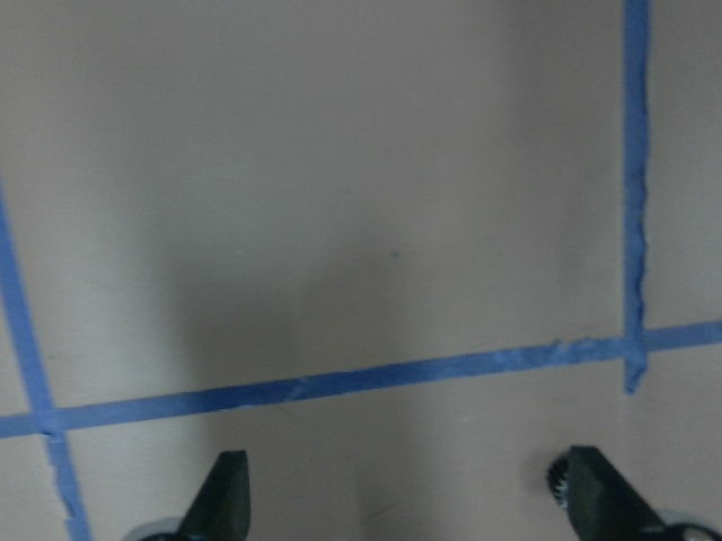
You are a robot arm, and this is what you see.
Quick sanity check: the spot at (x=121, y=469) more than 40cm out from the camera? no
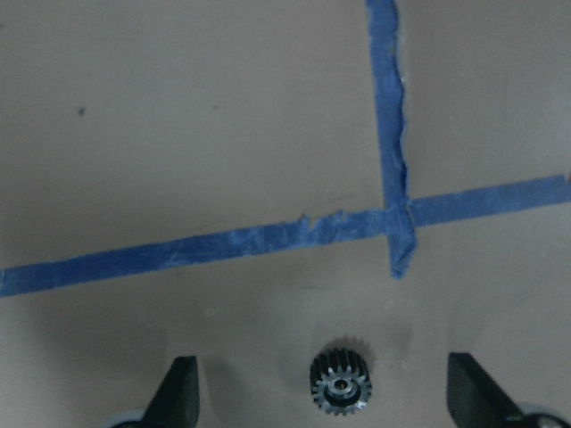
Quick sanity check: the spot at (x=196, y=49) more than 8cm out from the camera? yes
